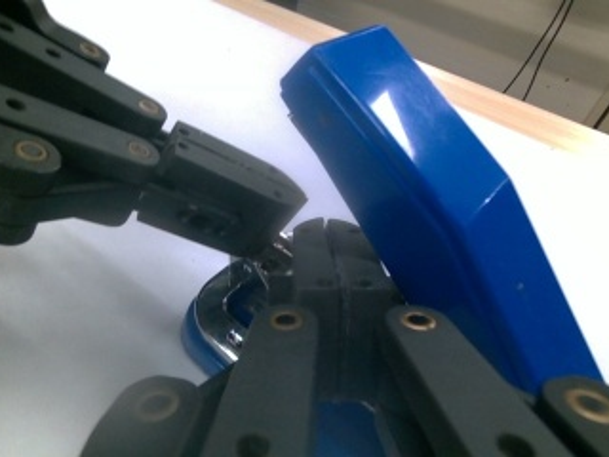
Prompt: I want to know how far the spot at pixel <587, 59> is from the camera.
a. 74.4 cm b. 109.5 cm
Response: b

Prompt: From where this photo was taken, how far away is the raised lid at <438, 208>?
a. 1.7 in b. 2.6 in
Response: b

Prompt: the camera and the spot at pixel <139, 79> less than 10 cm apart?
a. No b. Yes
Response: a

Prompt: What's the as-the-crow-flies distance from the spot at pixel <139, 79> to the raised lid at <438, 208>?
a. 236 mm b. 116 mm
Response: a

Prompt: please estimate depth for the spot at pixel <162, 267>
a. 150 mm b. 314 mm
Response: a

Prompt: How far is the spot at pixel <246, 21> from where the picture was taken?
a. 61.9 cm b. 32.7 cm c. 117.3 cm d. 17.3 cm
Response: b

